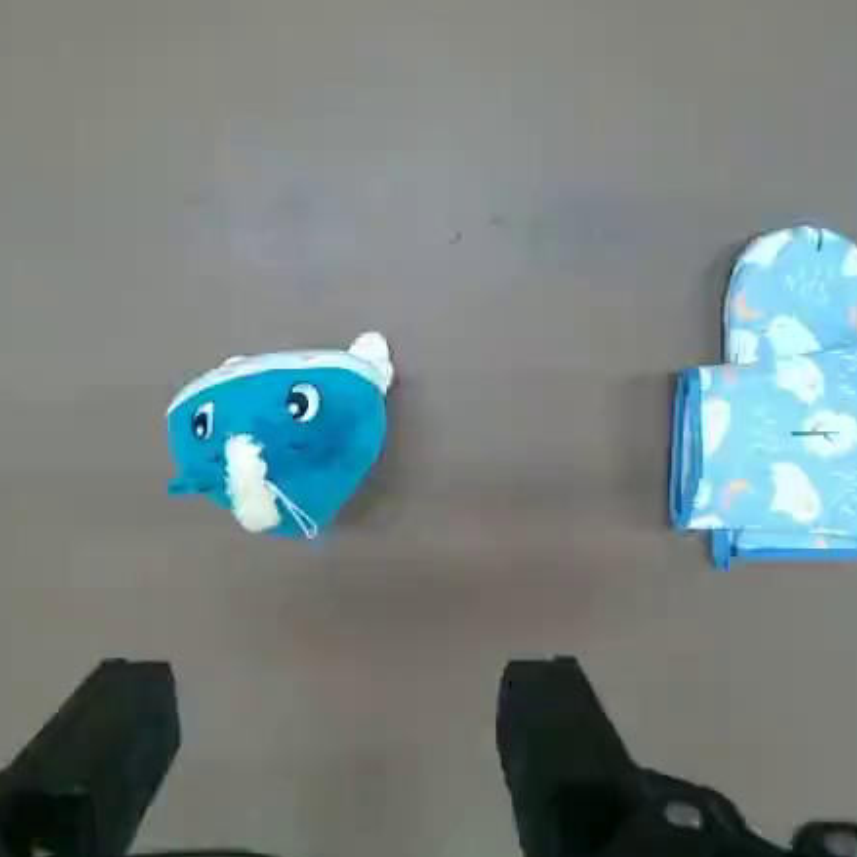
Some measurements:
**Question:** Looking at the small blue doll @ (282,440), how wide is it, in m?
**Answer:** Somewhere near 0.136 m.

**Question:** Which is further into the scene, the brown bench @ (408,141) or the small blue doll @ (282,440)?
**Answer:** The brown bench is farther.

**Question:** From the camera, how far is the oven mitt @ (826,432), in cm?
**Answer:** 57.2 cm, roughly.

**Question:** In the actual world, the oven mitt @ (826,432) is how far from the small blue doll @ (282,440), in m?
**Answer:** Just about 0.419 m.

